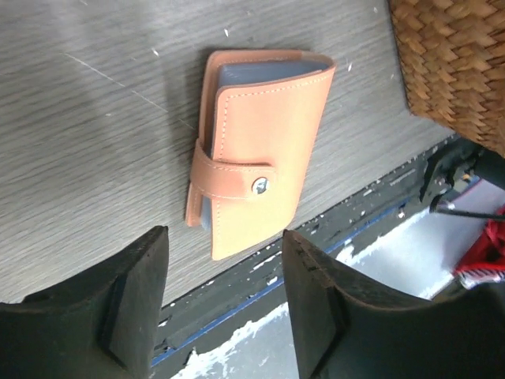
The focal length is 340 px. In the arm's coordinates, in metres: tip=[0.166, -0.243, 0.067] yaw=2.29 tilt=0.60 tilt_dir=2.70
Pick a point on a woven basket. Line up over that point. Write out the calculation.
Woven basket: at (481, 61)
Where the gripper would land: (173, 176)
Gap right in the image: about 0.151 m
Gap up in the image: about 0.054 m
Image right, in the arm's axes = (cos(yaw), sin(yaw)) = (cos(2.29), sin(2.29)) = (-0.659, 0.752)
Image up, in the arm's axes = (-sin(yaw), cos(yaw)) = (-0.752, -0.659)
Move = gap right * image right + gap up * image up = 0.151 * (-0.659, 0.752) + 0.054 * (-0.752, -0.659) = (-0.140, 0.078) m
Goal = tip + move = (0.166, -0.243) + (-0.140, 0.078) = (0.026, -0.165) m
Distance to move = sqrt((-0.140)^2 + 0.078^2) = 0.160 m
Lined up before the move (within 0.02 m)? 0.160 >= 0.02, so no
